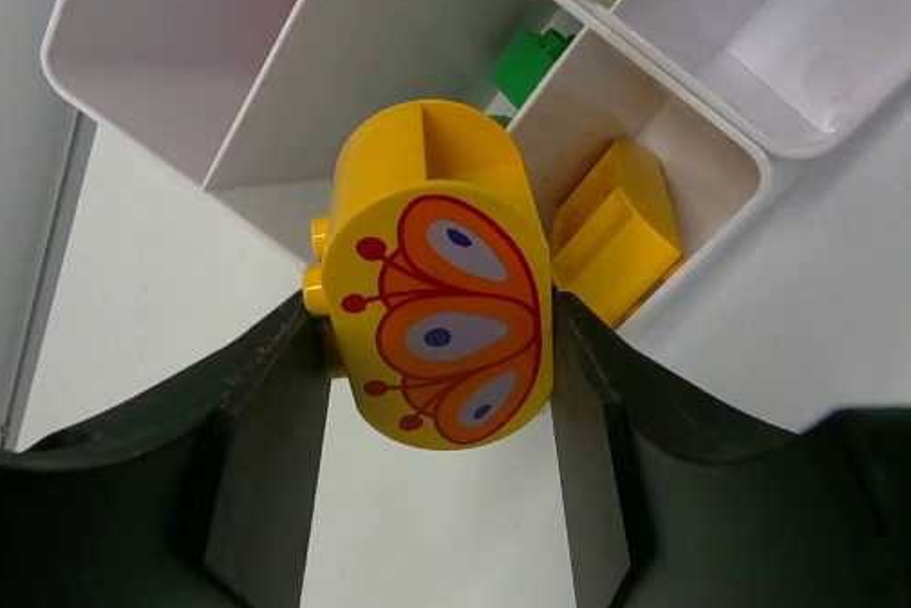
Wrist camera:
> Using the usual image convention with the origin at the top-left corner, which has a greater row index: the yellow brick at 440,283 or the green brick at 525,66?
the yellow brick
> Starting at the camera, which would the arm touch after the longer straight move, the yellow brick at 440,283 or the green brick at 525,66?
the green brick
